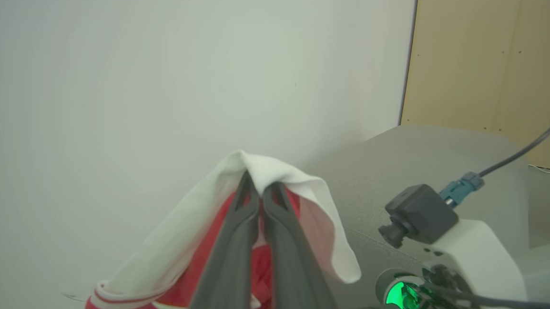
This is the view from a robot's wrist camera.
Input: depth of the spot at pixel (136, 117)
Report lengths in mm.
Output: 551 millimeters, roughly.
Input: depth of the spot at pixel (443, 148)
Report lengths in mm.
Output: 845 millimeters, roughly.
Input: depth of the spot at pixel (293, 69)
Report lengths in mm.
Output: 895 millimeters, roughly.
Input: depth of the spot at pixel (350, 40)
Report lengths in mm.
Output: 1152 millimeters, roughly.
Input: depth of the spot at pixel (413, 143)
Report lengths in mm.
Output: 900 millimeters, roughly.
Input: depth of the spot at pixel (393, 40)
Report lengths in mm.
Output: 1494 millimeters, roughly.
